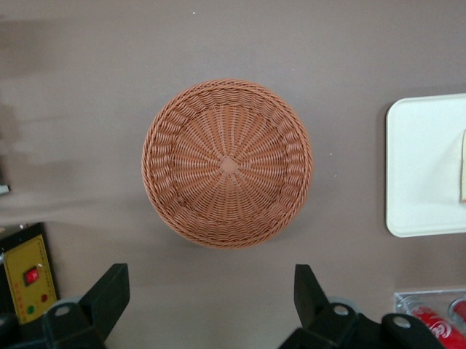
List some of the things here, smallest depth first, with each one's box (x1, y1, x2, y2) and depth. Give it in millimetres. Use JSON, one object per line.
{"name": "yellow black control box", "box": [0, 223, 58, 325], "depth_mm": 501}
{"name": "round brown wicker basket", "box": [142, 79, 313, 249], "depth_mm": 523}
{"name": "white plastic tray", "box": [386, 94, 466, 237], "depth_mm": 530}
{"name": "red soda can", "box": [405, 297, 466, 349], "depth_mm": 549}
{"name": "clear plastic container", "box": [395, 289, 466, 349], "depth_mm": 581}

